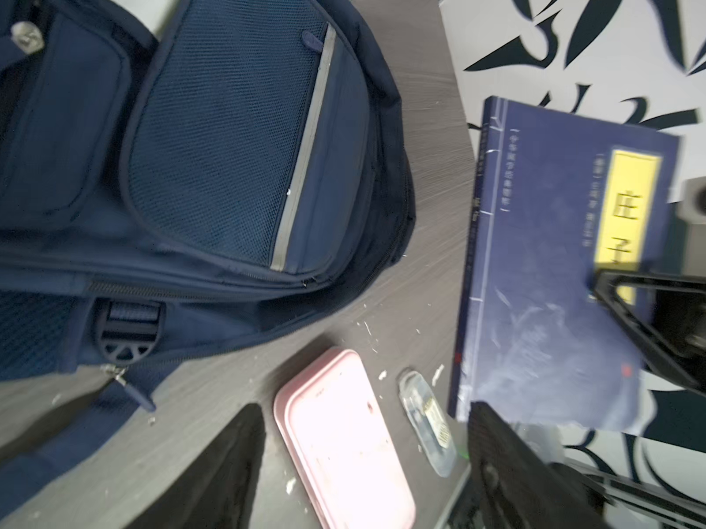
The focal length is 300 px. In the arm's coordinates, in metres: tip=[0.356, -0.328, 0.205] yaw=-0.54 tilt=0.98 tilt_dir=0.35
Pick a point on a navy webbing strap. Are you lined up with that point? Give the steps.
Navy webbing strap: at (6, 489)
Going straight down, the gripper lands at: (359, 423)
Gap right in the image ≈ -0.084 m
Gap up in the image ≈ -0.048 m
Image right, in the arm's axes = (cos(yaw), sin(yaw)) = (cos(-0.54), sin(-0.54)) = (0.858, -0.514)
Image up, in the arm's axes = (-sin(yaw), cos(yaw)) = (0.514, 0.858)
Move = gap right × image right + gap up × image up = -0.084 × (0.858, -0.514) + (-0.048) × (0.514, 0.858) = (-0.097, 0.002) m
Target = tip + move = (0.356, -0.328) + (-0.097, 0.002) = (0.259, -0.326) m
Length of the move = √((-0.097)² + 0.002²) = 0.097 m
Lined up (within 0.02 m)? 0.097 ≥ 0.02, so no
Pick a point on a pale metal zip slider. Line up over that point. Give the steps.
Pale metal zip slider: at (115, 371)
Going straight down, the gripper lands at: (359, 423)
Gap right in the image ≈ -0.050 m
Gap up in the image ≈ 0.005 m
Image right, in the arm's axes = (cos(yaw), sin(yaw)) = (cos(-0.54), sin(-0.54)) = (0.858, -0.514)
Image up, in the arm's axes = (-sin(yaw), cos(yaw)) = (0.514, 0.858)
Move = gap right × image right + gap up × image up = -0.050 × (0.858, -0.514) + 0.005 × (0.514, 0.858) = (-0.040, 0.030) m
Target = tip + move = (0.356, -0.328) + (-0.040, 0.030) = (0.316, -0.298) m
Length of the move = √((-0.040)² + 0.030²) = 0.050 m
Lined up before the move (within 0.02 m)? 0.050 ≥ 0.02, so no
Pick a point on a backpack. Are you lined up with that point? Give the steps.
Backpack: at (171, 193)
Going straight down, the gripper lands at: (359, 423)
Gap right in the image ≈ -0.041 m
Gap up in the image ≈ 0.101 m
Image right, in the arm's axes = (cos(yaw), sin(yaw)) = (cos(-0.54), sin(-0.54)) = (0.858, -0.514)
Image up, in the arm's axes = (-sin(yaw), cos(yaw)) = (0.514, 0.858)
Move = gap right × image right + gap up × image up = -0.041 × (0.858, -0.514) + 0.101 × (0.514, 0.858) = (0.017, 0.108) m
Target = tip + move = (0.356, -0.328) + (0.017, 0.108) = (0.373, -0.220) m
Length of the move = √(0.017² + 0.108²) = 0.109 m
Lined up (within 0.02 m)? 0.109 ≥ 0.02, so no
